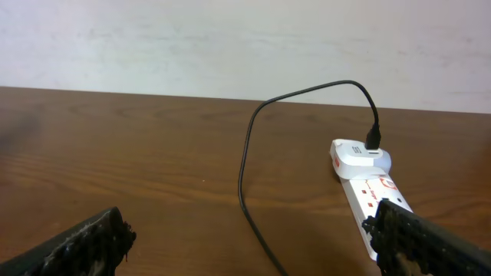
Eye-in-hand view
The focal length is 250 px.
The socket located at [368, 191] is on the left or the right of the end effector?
right
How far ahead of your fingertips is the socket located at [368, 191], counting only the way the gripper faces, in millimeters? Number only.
185
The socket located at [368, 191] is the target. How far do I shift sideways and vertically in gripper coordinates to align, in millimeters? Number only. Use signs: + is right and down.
157, 121
